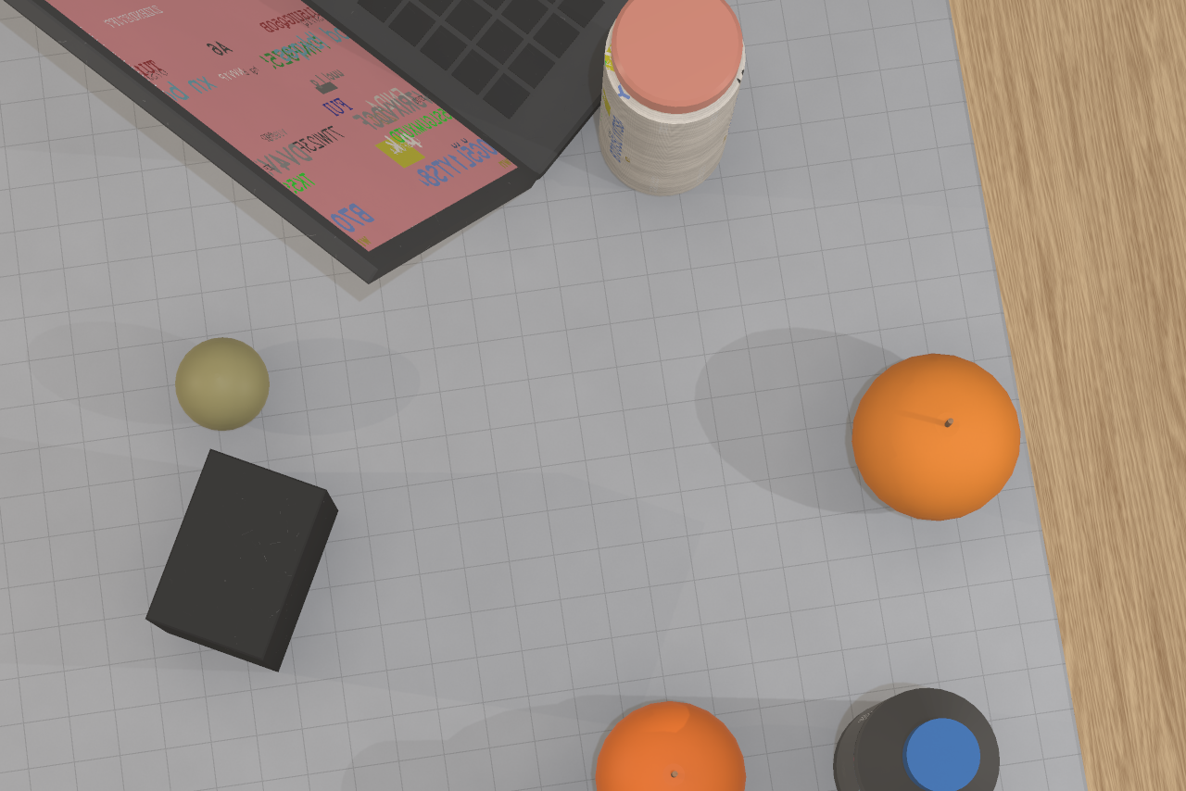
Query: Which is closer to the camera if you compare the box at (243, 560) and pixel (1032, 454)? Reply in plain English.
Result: The box at (243, 560) is in front.
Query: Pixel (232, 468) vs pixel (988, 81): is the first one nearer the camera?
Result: Yep.
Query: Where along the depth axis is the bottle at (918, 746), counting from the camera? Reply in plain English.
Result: Maybe 109.3 cm.
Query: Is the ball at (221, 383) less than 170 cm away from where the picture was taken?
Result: Yep.
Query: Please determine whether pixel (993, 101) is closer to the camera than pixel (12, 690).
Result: Nope.
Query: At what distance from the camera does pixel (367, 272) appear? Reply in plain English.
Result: Approximately 108.6 cm.
